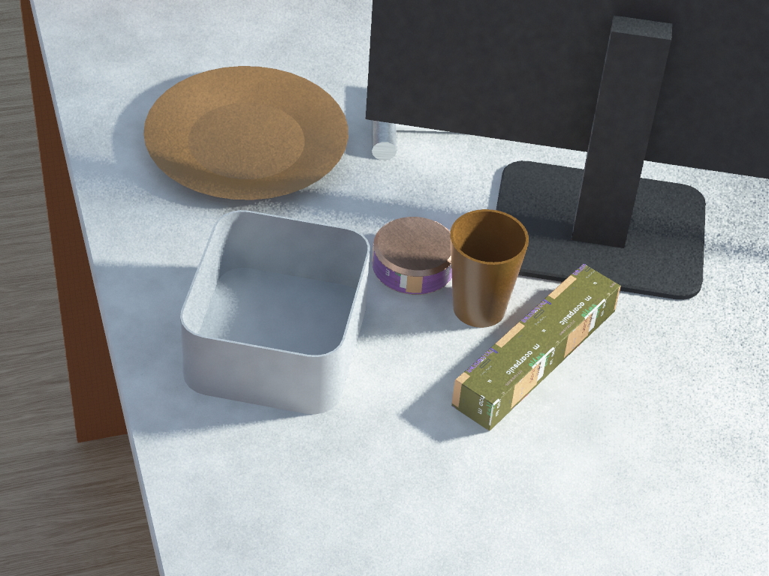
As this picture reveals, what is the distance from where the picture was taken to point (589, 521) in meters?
1.466

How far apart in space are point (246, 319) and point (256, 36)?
456 mm

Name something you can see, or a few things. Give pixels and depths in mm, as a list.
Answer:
- bin (275,308): 1621 mm
- cup (482,280): 1562 mm

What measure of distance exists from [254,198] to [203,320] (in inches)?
6.56

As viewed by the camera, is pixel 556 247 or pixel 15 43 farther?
pixel 15 43

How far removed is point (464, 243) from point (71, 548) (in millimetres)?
1143

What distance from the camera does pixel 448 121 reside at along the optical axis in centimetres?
164.9

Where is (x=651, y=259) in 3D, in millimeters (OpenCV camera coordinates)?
(275, -30, 1688)

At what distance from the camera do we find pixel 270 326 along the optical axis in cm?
160.4

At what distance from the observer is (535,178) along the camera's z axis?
69.44 inches

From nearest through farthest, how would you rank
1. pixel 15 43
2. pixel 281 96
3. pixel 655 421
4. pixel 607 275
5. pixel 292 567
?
1. pixel 292 567
2. pixel 655 421
3. pixel 607 275
4. pixel 281 96
5. pixel 15 43

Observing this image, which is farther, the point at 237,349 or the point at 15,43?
the point at 15,43

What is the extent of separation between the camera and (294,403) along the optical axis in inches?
60.11

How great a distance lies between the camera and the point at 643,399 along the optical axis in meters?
1.569

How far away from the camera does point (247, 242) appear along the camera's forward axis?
1.631 metres

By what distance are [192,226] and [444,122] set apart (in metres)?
0.284

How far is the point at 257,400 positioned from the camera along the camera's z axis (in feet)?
5.033

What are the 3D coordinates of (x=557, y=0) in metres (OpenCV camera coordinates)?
(0.161, -0.268, 1.523)
